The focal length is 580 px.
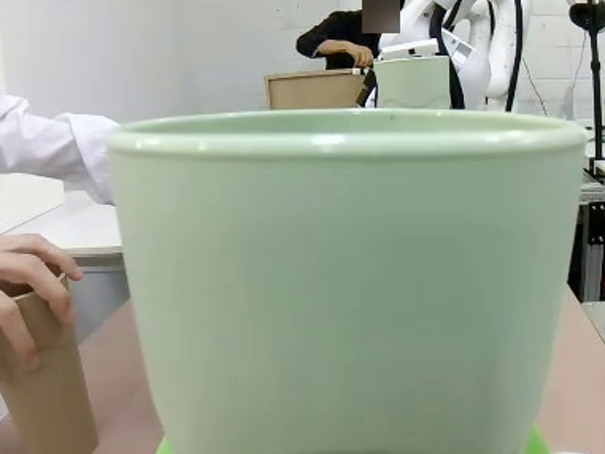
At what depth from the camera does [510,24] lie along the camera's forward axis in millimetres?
1688

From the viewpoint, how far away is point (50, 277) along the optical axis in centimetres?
40.0

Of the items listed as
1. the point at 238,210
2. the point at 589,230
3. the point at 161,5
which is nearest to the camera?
the point at 238,210

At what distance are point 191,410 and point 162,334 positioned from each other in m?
0.01

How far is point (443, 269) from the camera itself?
0.06 meters

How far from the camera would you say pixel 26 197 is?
143.4cm

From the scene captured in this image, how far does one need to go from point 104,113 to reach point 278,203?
8.529ft

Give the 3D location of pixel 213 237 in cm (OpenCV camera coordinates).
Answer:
(-1.0, 0.1, 6.5)

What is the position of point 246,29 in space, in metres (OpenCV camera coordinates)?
(-0.343, -1.240, 3.465)

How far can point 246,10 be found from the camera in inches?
135.08

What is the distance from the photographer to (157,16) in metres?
3.02

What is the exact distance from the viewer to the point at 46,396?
0.41 metres

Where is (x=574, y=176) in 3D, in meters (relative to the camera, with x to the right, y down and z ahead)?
(0.035, -0.007, 0.069)

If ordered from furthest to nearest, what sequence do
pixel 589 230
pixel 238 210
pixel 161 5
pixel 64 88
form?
pixel 161 5
pixel 64 88
pixel 589 230
pixel 238 210

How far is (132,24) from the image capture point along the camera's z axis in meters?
2.73

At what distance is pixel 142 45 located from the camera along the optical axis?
2838 millimetres

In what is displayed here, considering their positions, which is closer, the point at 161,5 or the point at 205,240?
the point at 205,240

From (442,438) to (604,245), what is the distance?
6.749 feet

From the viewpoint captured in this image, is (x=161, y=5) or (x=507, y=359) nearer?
(x=507, y=359)

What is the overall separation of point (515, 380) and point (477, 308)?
0.02 m

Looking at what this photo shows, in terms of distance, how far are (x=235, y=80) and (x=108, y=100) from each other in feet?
3.92

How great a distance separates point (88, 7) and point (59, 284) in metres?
2.28

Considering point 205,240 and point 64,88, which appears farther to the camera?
point 64,88
